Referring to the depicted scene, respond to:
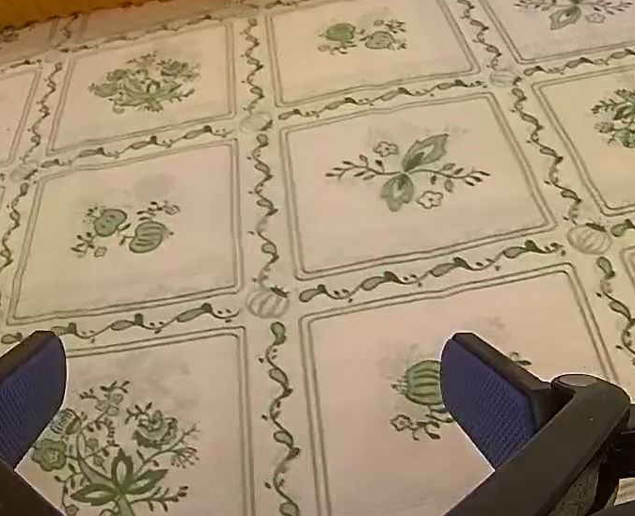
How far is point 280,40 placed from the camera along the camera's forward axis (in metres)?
0.311

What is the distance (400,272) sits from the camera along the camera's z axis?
21.9 cm

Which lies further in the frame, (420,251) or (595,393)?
(420,251)

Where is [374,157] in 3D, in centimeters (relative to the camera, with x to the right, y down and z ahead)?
(2.1, -3.6, 25.3)

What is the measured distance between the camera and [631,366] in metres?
0.185

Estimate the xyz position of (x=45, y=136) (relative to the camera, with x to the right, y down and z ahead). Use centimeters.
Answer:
(-12.0, -5.2, 29.2)

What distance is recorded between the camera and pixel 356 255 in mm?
226

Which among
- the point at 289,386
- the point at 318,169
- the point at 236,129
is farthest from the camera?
the point at 236,129

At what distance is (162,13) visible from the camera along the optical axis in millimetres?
344

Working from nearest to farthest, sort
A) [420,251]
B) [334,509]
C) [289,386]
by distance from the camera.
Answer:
[334,509] → [289,386] → [420,251]

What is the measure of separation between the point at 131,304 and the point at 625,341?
15.5 cm

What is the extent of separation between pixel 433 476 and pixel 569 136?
136mm

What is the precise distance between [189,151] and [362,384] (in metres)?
0.124

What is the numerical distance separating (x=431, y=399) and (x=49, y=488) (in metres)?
0.111

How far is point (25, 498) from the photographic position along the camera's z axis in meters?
0.065

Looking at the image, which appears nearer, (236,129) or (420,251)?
(420,251)

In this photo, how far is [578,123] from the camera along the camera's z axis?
0.248 meters

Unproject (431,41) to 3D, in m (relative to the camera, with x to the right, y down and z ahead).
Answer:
(0.051, -0.093, 0.293)

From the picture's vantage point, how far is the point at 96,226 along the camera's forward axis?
0.252m

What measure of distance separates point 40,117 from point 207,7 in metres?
0.103

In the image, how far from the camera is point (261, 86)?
291 millimetres

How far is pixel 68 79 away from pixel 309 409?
0.215m

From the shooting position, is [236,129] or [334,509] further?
[236,129]
